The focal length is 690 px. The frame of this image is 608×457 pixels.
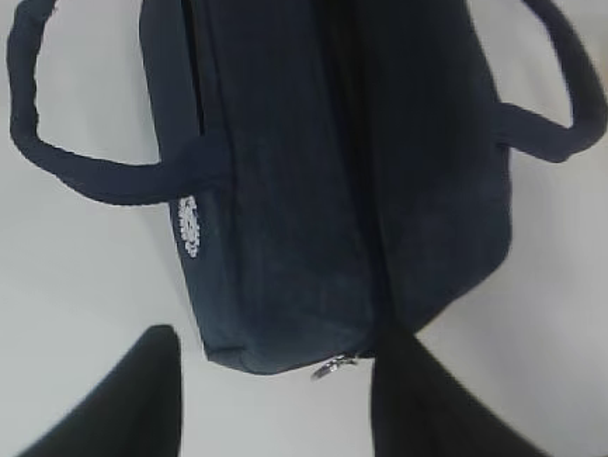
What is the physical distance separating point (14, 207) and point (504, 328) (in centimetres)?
30.5

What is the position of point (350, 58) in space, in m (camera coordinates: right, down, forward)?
(0.018, -0.065, 0.262)

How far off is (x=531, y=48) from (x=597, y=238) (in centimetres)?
13.3

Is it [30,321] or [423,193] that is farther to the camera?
[30,321]

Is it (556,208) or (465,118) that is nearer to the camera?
(465,118)

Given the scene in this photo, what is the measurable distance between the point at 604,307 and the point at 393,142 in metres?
0.255

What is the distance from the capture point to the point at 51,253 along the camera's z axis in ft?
1.329

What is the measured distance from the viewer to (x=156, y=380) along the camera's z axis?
9.7 cm

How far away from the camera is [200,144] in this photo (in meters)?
0.247

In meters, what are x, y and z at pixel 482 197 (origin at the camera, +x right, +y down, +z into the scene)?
(0.067, -0.012, 0.264)

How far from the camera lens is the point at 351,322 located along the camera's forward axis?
25.4 centimetres

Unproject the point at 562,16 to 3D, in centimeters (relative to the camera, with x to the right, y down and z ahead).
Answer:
(14.2, -11.7, 38.6)

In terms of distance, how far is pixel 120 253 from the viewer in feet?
1.347

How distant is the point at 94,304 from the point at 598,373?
30.5cm

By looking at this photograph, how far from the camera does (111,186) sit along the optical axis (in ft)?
0.890

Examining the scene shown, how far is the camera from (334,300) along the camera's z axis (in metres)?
0.251

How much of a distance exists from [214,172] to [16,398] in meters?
0.225

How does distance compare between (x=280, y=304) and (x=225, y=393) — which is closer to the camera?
(x=280, y=304)

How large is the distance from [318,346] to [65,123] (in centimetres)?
24.7

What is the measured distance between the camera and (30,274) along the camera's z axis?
1.316 ft

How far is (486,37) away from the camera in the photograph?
46.9cm
